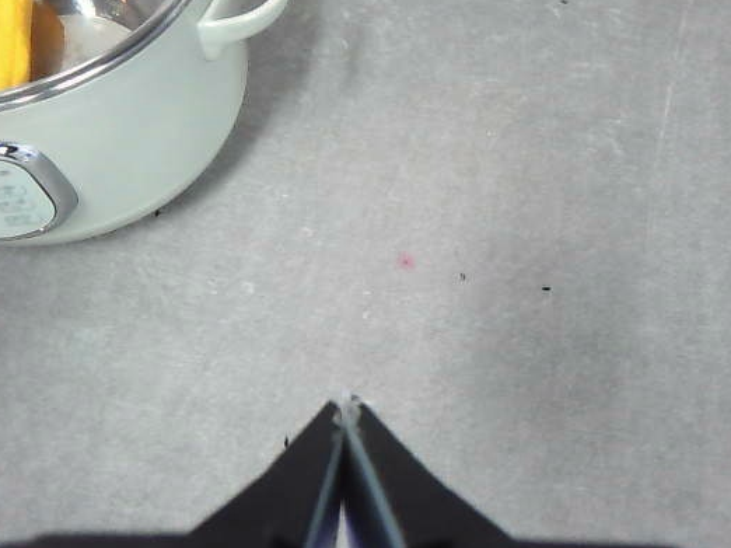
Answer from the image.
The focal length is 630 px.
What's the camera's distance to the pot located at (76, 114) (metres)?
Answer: 0.281
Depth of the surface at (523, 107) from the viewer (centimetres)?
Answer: 46.1
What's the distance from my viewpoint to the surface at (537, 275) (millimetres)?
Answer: 407
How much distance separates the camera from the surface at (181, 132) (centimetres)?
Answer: 34.1
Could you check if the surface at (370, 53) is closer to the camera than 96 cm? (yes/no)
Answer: yes
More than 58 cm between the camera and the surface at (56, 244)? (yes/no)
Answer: no
